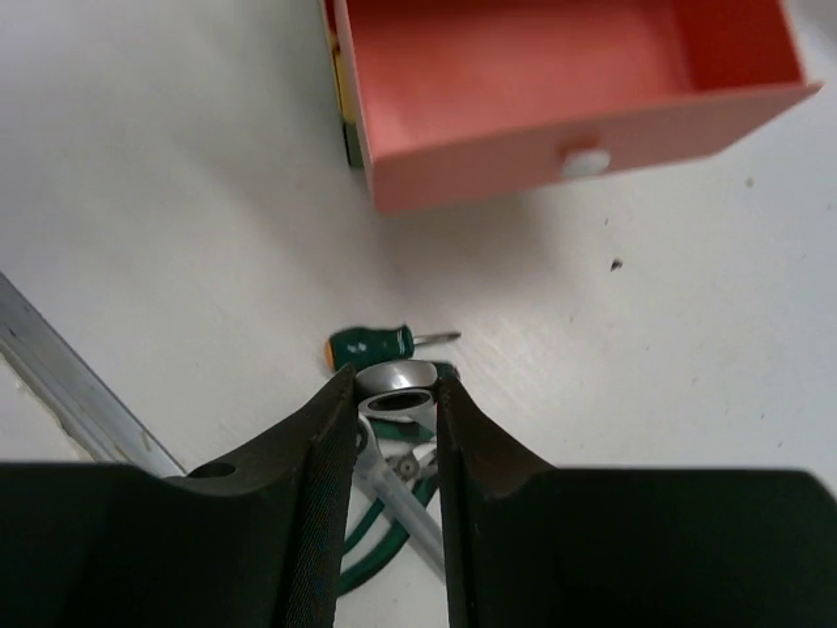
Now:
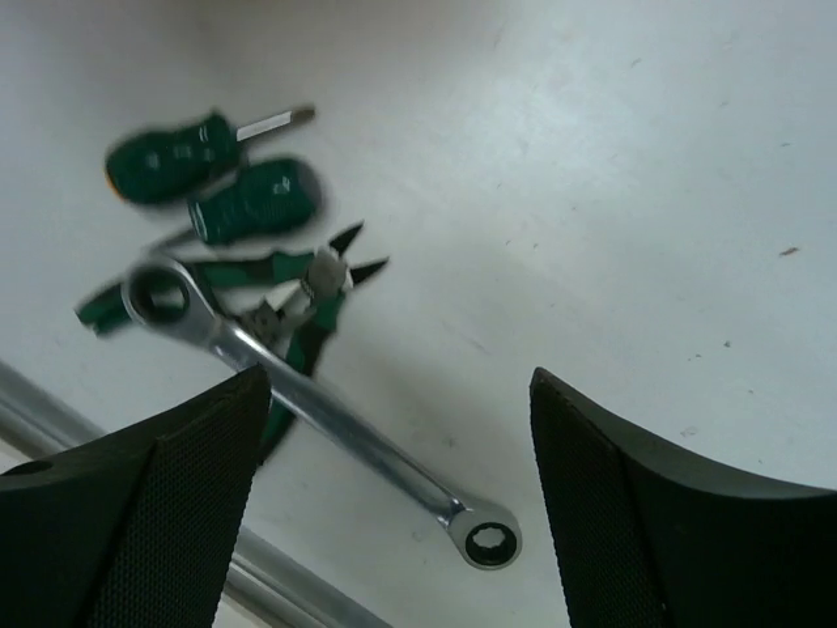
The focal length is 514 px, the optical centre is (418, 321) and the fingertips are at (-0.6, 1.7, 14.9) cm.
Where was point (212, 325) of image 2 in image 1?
[376, 462]
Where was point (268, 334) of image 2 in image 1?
[409, 476]
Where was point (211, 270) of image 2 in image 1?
[376, 424]
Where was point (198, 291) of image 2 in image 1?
[374, 438]
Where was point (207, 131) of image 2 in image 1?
[401, 336]
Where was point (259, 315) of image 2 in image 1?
[405, 462]
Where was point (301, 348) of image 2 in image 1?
[426, 490]
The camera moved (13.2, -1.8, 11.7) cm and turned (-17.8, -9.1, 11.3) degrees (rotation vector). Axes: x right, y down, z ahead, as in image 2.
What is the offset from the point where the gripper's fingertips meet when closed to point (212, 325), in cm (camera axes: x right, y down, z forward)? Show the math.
Match in image 1: (376, 462)
Lens distortion: small
Corrected for the turn = (376, 462) rotated by (17.8, 9.1, -11.3) degrees = (470, 297)
Shift in x = 470 - 212 = 258 px
Pixels from centre = 470 - 418 = 52 px
Depth = (focal length × move right - pixels from centre × move ahead) / shift = (514 × 13.2 - 52 × 11.7) / 258 = (6784.8 - 608.4) / 258 = 6176.4 / 258 = 23.9 cm
Right of the camera = (x - centre x) × depth / focal length = (212 - 418) × 23.9 / 514 = -9.6 cm
Down from the camera = (y - centre y) × depth / focal length = (325 - 321) × 23.9 / 514 = 0.2 cm
From the fingertips = (right, down, depth) - fingertips = (-9.6, 0.2, 23.9) - (-0.6, 1.7, 14.9) = (-9.0, -1.5, 9.0) cm
Between the fingers? no
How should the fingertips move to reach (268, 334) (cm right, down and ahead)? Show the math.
Match in image 1: (409, 476)
Lens distortion: small
Corrected for the turn = (409, 476) rotated by (17.8, 9.1, -11.3) degrees = (504, 304)
Shift in x = 504 - 268 = 236 px
Pixels from centre = 504 - 418 = 86 px
Depth = (focal length × move right - pixels from centre × move ahead) / shift = (514 × 13.2 - 86 × 11.7) / 236 = (6784.8 - 1006.2) / 236 = 5778.6 / 236 = 24.5 cm
Right of the camera = (x - centre x) × depth / focal length = (268 - 418) × 24.5 / 514 = -7.1 cm
Down from the camera = (y - centre y) × depth / focal length = (334 - 321) × 24.5 / 514 = 0.6 cm
From the fingertips = (right, down, depth) - fingertips = (-7.1, 0.6, 24.5) - (-0.6, 1.7, 14.9) = (-6.5, -1.1, 9.6) cm
Between the fingers? no
